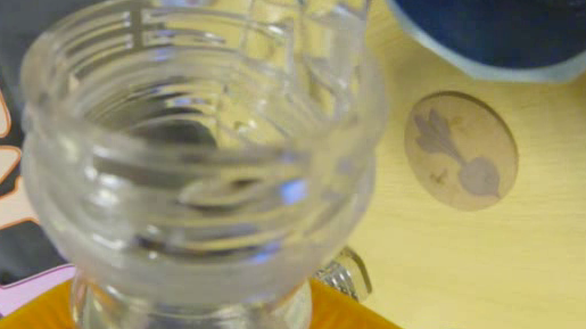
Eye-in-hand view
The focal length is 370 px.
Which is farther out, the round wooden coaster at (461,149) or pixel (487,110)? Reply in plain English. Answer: In this photo, of the round wooden coaster at (461,149) and pixel (487,110), the more distant one is the round wooden coaster at (461,149).
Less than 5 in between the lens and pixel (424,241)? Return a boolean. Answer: False
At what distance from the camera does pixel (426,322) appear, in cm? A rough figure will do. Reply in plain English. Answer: Pixel (426,322) lies at roughly 33 cm from the camera.
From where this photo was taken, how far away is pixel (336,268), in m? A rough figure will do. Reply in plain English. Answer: Pixel (336,268) has a depth from the camera of 0.35 m.
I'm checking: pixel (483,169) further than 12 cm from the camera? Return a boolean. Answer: True
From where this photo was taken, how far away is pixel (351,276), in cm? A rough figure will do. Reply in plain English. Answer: The distance from the camera to pixel (351,276) is 36 cm.
